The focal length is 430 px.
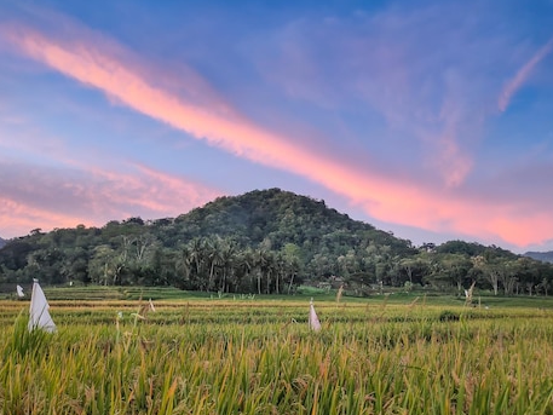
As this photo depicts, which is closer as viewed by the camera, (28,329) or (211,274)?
(28,329)

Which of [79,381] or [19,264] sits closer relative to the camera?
[79,381]

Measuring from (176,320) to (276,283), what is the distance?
2185 inches

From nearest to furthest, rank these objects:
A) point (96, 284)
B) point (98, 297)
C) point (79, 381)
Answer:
point (79, 381)
point (98, 297)
point (96, 284)

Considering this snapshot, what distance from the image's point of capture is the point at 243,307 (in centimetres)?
2907

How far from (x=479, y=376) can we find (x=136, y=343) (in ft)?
11.1

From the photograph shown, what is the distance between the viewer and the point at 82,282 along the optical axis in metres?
66.8

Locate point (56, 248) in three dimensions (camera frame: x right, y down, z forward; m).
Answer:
(-34.04, 6.59, 68.41)

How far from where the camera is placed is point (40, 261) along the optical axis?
63.1m

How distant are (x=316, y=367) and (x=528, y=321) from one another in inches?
699

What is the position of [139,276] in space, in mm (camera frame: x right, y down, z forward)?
(-21570, 11109, 69008)

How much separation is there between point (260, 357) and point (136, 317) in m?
1.33

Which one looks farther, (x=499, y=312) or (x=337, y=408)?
(x=499, y=312)

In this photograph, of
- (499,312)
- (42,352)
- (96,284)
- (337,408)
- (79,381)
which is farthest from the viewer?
(96,284)

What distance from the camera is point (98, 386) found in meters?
3.21

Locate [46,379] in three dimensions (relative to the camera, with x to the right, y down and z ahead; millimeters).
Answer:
(-1633, 1231, 3091)

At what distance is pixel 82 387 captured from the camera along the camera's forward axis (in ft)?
9.60

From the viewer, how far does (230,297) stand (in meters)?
61.7

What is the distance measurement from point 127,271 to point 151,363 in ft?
228

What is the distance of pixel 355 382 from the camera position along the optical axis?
307 cm

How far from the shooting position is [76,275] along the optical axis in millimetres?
66569

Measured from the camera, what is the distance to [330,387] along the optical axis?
2945 millimetres

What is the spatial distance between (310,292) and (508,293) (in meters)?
33.3
